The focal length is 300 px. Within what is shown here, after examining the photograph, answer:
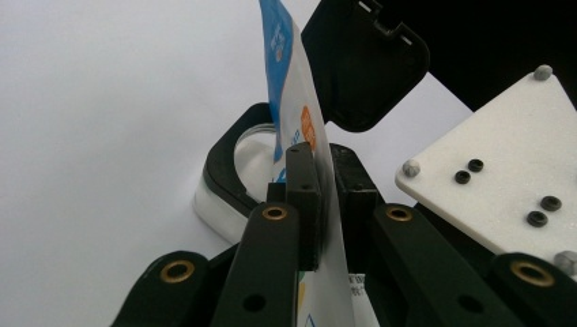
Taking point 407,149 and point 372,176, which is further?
point 407,149

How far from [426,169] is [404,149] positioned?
10.78 inches

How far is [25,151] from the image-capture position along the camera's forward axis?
0.680 ft

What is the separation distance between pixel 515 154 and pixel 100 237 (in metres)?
0.24

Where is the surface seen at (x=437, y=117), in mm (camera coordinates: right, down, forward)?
(209, -64, 413)

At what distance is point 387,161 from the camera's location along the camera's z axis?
33.9cm

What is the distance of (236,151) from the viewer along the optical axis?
18.3cm

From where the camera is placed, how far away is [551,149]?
0.10 m

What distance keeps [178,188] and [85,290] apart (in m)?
0.09

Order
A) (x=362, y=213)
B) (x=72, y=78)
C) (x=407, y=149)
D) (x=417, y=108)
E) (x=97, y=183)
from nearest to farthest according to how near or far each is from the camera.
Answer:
(x=362, y=213) → (x=97, y=183) → (x=72, y=78) → (x=407, y=149) → (x=417, y=108)

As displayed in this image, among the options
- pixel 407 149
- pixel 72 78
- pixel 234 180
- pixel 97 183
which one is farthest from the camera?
pixel 407 149

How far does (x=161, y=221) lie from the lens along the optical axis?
0.725ft

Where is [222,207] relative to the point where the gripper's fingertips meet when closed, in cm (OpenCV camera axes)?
(-5.1, 2.6, 7.3)

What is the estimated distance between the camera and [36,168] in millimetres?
205

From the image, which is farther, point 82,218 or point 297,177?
point 82,218

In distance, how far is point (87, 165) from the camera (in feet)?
0.72

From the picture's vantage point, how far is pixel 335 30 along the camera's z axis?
0.561ft

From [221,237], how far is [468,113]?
1.359ft

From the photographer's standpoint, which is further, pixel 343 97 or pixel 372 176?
pixel 372 176

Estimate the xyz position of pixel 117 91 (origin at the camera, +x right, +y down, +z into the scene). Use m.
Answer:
(-0.147, -0.062, 0.252)

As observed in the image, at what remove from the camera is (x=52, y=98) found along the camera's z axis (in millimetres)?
230

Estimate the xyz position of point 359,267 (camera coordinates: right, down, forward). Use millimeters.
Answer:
(20, 30, 85)

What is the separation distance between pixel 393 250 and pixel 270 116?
14.8 cm

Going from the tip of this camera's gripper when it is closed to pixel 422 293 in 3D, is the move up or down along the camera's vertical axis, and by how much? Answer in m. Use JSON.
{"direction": "down", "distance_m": 0.020}

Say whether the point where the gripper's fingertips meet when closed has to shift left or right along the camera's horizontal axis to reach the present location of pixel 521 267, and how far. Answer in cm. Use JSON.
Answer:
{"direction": "right", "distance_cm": 3.7}

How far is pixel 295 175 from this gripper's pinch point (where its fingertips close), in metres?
0.03

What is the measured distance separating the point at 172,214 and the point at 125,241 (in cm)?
3.6
